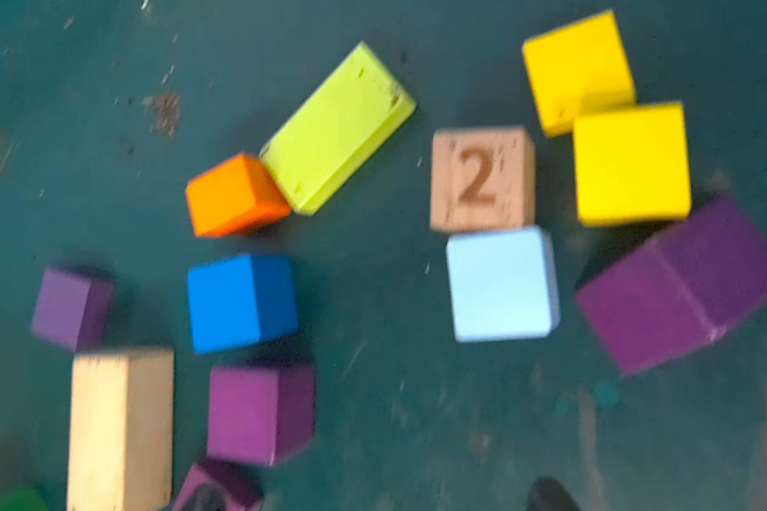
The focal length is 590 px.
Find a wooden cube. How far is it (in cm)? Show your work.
Position in the image: (478, 178)
Endpoints: (431, 180), (534, 180)
Apparent size = 534 - 431 = 103 px
Physical size ≈ 3.3 cm
Depth = focal length * physical size / apparent size = 590 * 3.3 / 103 = 18.9 cm
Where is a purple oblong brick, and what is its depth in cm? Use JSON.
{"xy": [681, 284], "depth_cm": 16.6}
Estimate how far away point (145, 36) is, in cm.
29.6
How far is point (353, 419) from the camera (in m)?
0.23
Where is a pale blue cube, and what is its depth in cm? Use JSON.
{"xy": [500, 284], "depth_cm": 18.3}
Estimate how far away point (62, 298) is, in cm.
27.3
